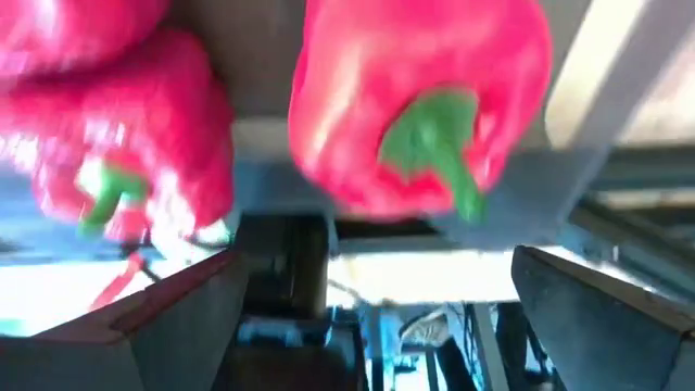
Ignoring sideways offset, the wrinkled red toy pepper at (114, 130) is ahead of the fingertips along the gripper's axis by 0.006 m.
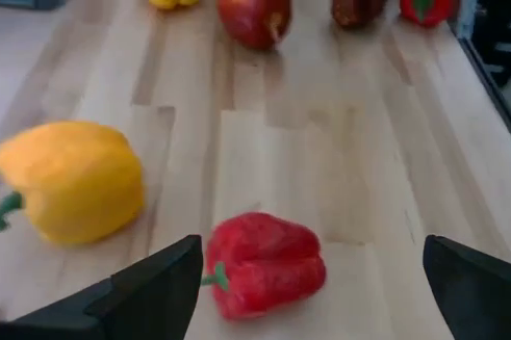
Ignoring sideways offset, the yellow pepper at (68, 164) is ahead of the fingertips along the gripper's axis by 0.095 m.
